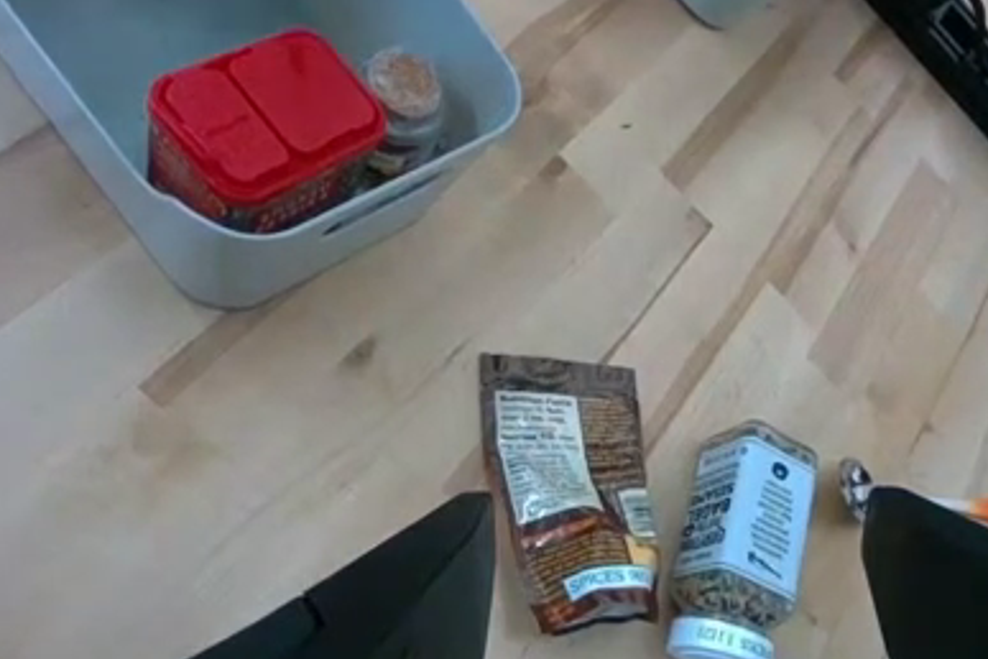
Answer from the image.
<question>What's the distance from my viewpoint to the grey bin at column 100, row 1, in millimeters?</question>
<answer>I'd estimate 333 millimeters.</answer>
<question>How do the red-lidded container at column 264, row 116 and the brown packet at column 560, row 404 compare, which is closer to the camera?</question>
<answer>The red-lidded container is nearer the lens.</answer>
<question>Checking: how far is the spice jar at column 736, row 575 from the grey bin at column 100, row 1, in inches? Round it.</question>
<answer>Somewhere around 14 inches.</answer>
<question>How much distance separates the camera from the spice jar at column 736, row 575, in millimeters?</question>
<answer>I'd say 346 millimeters.</answer>
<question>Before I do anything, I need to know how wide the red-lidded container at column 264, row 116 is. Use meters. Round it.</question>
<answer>That'd be about 0.08 meters.</answer>
